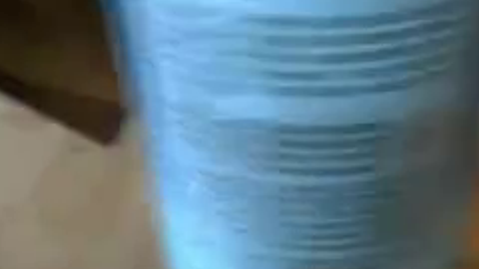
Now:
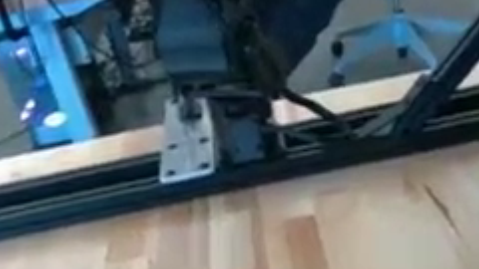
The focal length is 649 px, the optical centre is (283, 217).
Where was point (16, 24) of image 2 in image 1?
out of view
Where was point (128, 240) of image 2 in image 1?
out of view
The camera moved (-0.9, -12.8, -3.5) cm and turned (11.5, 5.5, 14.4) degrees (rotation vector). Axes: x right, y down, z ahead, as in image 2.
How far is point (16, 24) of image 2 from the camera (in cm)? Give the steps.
Same point in image 1: out of view, so can't triangulate
Depth by eye ≈ 198.4 cm
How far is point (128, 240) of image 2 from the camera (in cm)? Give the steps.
Same point in image 1: out of view, so can't triangulate
Depth by eye ≈ 55.9 cm
